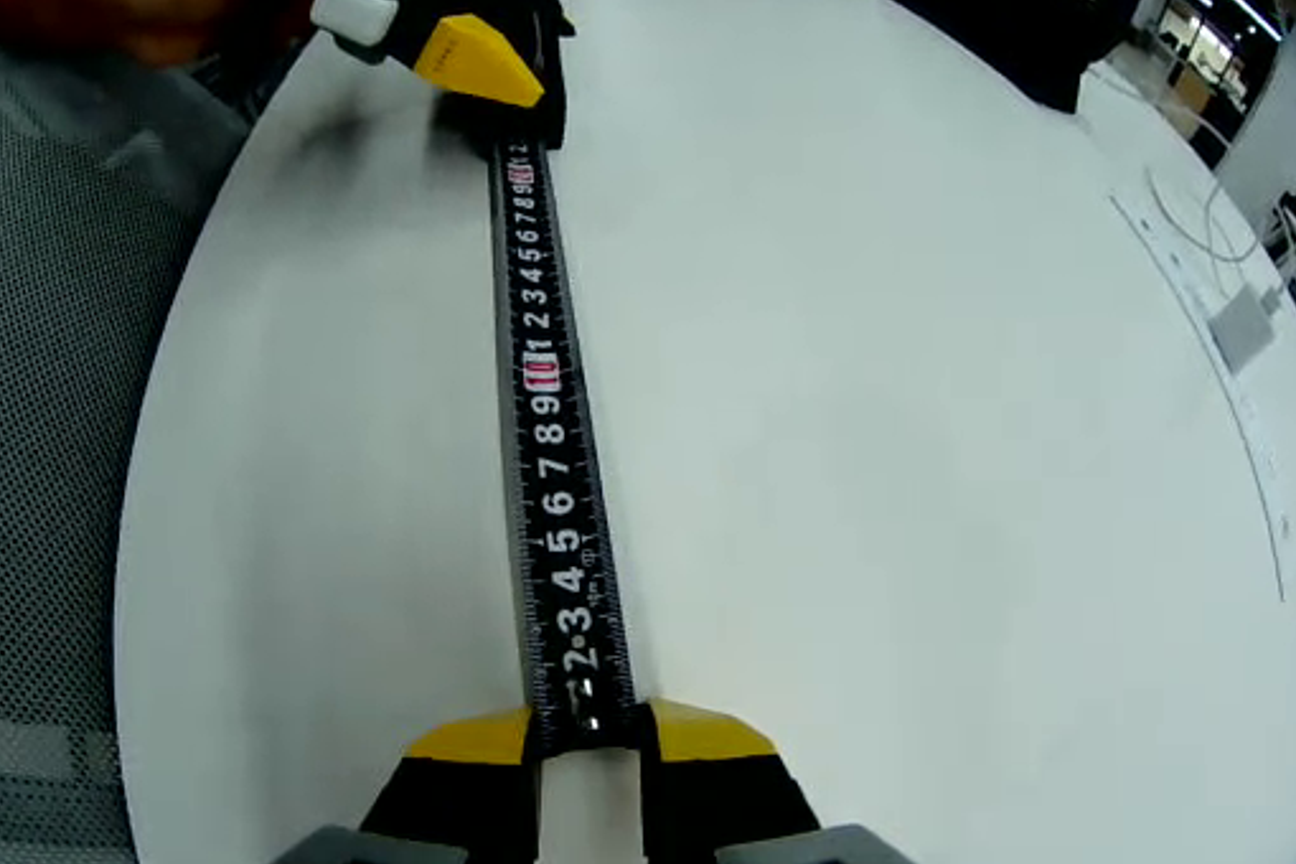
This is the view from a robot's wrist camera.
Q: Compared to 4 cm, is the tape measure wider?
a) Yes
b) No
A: b)
